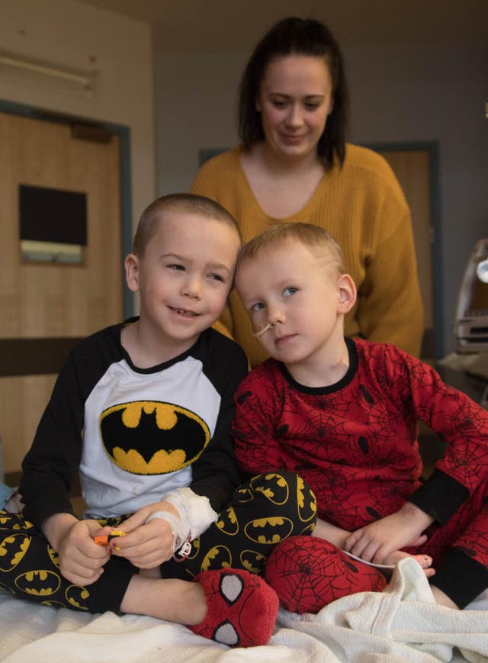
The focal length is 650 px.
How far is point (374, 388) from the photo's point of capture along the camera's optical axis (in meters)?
1.24

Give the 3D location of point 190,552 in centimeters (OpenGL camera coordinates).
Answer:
(-9, -37, -110)

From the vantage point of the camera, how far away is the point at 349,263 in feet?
5.57

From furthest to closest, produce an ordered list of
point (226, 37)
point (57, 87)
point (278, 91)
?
1. point (226, 37)
2. point (57, 87)
3. point (278, 91)

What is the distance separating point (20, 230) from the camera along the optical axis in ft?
12.0

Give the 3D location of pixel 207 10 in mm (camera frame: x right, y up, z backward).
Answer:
(-224, 1947, -3955)

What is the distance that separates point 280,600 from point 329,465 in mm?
293

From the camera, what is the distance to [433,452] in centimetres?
200

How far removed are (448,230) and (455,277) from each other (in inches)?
13.6

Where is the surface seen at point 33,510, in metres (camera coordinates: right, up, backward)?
(-0.36, -0.31, -1.12)

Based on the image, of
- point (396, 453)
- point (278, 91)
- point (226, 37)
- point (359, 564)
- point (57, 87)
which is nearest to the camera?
point (359, 564)

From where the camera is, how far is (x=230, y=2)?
3875mm

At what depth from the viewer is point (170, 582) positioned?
41.2 inches

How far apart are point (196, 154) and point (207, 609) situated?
4162 mm

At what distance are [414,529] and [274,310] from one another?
45 cm

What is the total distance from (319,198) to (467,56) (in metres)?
3.76

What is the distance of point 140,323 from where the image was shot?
1.31 metres

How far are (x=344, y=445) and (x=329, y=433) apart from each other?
41 millimetres

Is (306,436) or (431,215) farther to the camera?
(431,215)

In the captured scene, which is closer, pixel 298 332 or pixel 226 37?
pixel 298 332

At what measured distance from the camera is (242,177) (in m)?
1.76

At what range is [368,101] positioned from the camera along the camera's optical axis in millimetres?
4758
